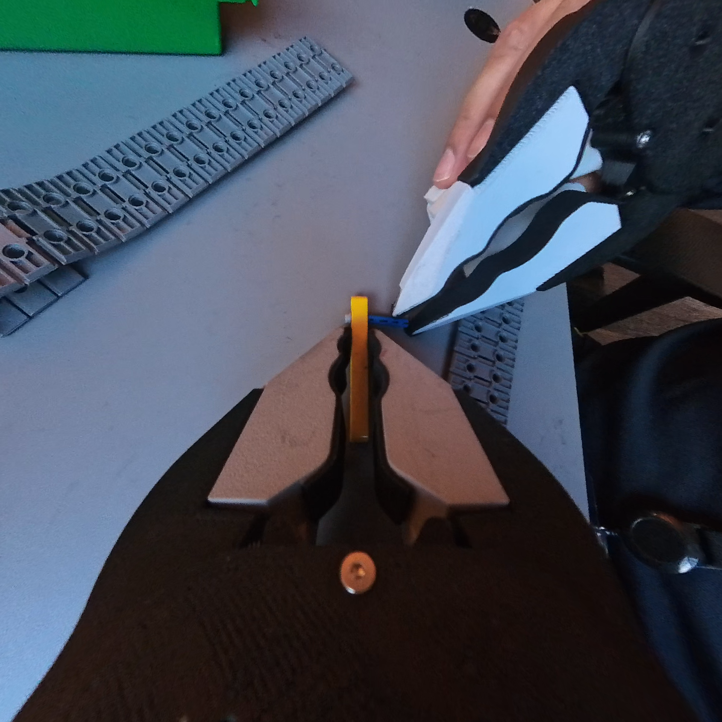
does the spot at (593, 214) sit further than 20 cm away from the lens
Answer: No
the camera and the spot at (372, 62) more than 50 cm apart?
Answer: No
Is the spot at (710, 470) nearer the camera than the spot at (601, 233), or is it the reverse?
Answer: The spot at (601, 233)
Of the spot at (210, 463) and the spot at (110, 156), which one is farther from the camera?
Answer: The spot at (110, 156)
i need the depth for the spot at (534, 61)
(Unit: centimetres)
Answer: About 9.8 cm
Estimate the distance that separates the spot at (210, 463) and the spot at (110, 156). (Unit: centimetres)
Answer: About 15.1 cm
